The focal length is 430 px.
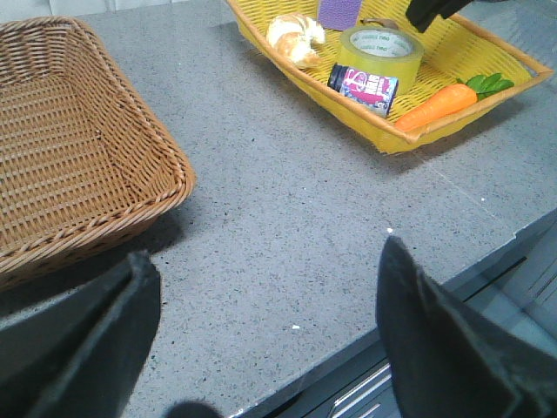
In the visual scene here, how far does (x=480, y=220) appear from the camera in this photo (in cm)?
42.3

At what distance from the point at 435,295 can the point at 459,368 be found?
16 millimetres

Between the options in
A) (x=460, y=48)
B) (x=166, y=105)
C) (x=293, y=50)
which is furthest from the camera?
(x=460, y=48)

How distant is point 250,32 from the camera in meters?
0.553

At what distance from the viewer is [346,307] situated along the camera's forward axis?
1.116 ft

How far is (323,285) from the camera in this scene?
354 mm

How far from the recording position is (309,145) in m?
0.484

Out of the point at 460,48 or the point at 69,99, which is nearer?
the point at 69,99

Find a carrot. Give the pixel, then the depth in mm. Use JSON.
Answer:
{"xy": [439, 104], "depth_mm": 493}

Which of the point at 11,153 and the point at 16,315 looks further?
the point at 11,153

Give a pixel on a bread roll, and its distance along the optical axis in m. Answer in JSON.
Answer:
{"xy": [295, 40], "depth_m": 0.557}

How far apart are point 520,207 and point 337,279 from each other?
22.2cm

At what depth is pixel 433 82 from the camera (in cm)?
60.1

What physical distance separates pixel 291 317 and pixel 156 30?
1.670ft

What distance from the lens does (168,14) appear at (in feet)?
2.295

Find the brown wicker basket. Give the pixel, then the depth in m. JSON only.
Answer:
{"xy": [61, 149], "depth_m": 0.424}

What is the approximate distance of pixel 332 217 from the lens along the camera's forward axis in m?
0.409

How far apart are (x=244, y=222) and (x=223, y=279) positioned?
0.065m

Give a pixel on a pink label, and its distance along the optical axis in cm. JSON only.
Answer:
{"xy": [363, 86], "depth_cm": 49.3}

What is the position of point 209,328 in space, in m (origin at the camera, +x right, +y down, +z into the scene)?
(-0.052, 0.103, 0.318)

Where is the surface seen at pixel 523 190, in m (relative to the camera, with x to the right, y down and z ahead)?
(0.262, 0.001, 0.462)
